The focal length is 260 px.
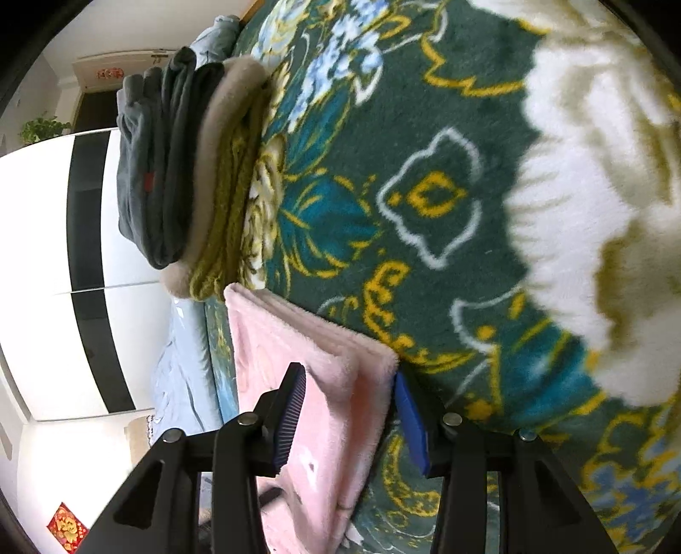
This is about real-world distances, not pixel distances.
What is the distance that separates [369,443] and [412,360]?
0.059 metres

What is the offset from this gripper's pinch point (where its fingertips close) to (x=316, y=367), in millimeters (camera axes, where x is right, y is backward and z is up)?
(-15, -2, 1)

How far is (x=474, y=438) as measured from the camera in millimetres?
66

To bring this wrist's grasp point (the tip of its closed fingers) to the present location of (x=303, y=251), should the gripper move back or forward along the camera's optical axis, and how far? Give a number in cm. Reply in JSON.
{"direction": "forward", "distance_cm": 5.3}

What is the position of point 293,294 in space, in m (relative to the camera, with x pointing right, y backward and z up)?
(-0.039, -0.200, 0.003)

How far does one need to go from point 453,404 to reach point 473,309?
0.144ft

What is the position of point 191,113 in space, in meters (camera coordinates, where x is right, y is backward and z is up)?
(-0.160, -0.188, 0.194)

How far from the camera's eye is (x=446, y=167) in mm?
91

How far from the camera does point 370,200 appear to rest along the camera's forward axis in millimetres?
128

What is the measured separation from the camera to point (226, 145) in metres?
0.227

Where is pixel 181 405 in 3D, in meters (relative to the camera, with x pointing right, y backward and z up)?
(-0.687, -0.889, -0.452)

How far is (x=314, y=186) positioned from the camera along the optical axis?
164 millimetres

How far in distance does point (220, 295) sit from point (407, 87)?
0.312 meters

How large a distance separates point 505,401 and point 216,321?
0.524 m

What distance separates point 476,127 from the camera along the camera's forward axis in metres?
0.076

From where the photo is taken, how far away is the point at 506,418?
8.2cm

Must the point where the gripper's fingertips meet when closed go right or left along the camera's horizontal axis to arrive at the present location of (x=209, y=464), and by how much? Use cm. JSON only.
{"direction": "left", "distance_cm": 4.4}

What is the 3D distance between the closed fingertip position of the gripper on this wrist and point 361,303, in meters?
0.037

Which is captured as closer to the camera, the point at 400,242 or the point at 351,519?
the point at 400,242

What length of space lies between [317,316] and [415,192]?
0.104 m

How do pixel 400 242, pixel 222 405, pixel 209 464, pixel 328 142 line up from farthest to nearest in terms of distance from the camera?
pixel 222 405, pixel 328 142, pixel 400 242, pixel 209 464

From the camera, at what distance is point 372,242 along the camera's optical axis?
131 millimetres

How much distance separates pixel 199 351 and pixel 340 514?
605 millimetres

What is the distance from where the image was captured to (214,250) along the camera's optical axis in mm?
289

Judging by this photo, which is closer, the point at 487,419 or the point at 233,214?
the point at 487,419

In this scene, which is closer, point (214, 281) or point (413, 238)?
point (413, 238)

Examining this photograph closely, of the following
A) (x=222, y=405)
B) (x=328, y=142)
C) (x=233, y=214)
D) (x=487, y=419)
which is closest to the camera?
(x=487, y=419)
